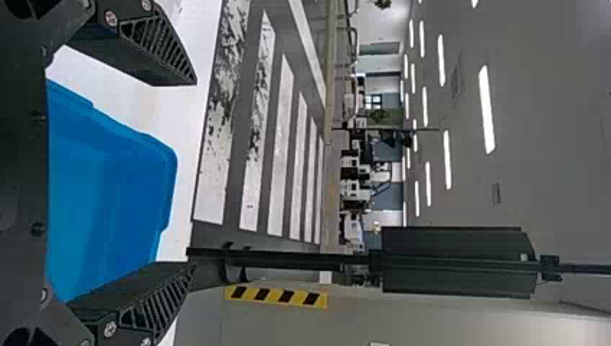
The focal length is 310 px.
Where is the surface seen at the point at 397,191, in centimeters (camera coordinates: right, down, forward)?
(195.0, 43.1, 700.3)

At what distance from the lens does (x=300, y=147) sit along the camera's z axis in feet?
15.56

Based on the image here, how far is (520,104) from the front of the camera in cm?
330.6

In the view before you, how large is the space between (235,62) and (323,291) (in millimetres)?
1970

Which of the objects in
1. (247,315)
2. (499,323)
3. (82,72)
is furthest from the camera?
(247,315)

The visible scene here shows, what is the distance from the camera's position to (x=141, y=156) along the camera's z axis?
0.46m

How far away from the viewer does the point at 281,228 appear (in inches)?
150.42

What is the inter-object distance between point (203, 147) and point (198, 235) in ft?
1.93

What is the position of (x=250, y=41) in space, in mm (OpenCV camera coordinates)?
(-551, -1207, 2878)

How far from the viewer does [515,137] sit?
337.7cm

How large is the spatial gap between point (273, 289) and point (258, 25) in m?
2.46

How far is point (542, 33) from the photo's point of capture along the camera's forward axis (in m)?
3.00

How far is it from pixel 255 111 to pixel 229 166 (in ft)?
2.52

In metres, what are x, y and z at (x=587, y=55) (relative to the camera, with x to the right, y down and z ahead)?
(2.169, -0.910, 2.430)

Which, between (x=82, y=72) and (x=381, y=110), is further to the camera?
(x=381, y=110)

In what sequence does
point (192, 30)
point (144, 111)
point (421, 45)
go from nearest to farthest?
point (144, 111), point (192, 30), point (421, 45)

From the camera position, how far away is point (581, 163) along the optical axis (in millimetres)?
2404

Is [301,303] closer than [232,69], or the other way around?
[301,303]

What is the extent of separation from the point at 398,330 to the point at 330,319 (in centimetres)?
45.7

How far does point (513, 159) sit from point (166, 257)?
375.1 centimetres

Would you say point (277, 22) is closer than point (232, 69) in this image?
No

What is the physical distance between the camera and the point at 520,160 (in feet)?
10.66

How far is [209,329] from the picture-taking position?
2144mm
